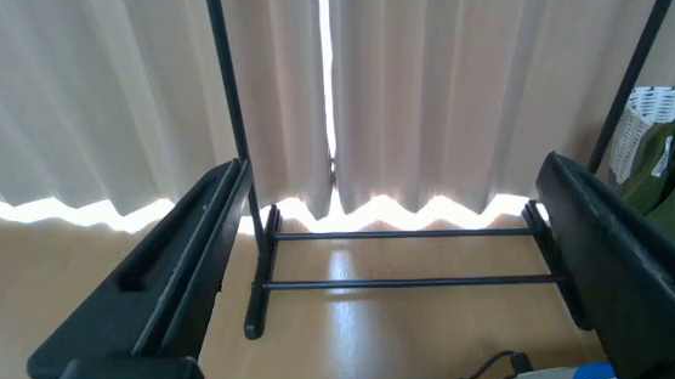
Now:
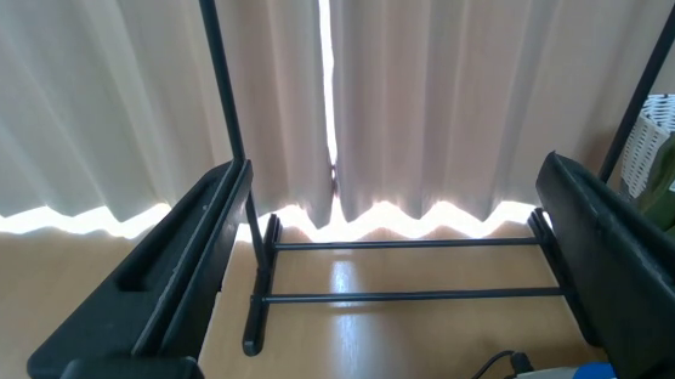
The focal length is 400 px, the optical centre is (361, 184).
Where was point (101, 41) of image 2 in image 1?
[108, 37]
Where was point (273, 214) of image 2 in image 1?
[274, 205]
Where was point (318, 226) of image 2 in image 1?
[317, 217]
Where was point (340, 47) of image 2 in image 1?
[338, 42]
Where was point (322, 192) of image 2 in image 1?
[321, 184]
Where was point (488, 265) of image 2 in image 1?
[483, 254]
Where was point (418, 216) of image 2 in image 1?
[415, 210]
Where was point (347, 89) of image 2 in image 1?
[346, 82]
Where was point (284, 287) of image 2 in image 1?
[284, 274]
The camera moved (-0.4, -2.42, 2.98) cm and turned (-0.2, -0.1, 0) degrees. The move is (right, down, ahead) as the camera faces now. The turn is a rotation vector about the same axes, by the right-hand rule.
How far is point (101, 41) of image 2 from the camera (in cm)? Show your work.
Match in image 1: (108, 37)
Lens distortion: small
Corrected for the turn = (108, 37) rotated by (0.2, 0.1, 0) degrees = (109, 36)
Parallax in x = 109 - 101 = 8 px, too small to triangulate
Depth by eye: about 82.3 cm
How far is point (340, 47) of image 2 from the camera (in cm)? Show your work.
Match in image 1: (338, 42)
Lens distortion: small
Corrected for the turn = (338, 42) rotated by (0.2, 0.1, 0) degrees = (339, 40)
Parallax in y = 40 - 47 = -7 px, too small to triangulate
Depth by eye: about 79.8 cm
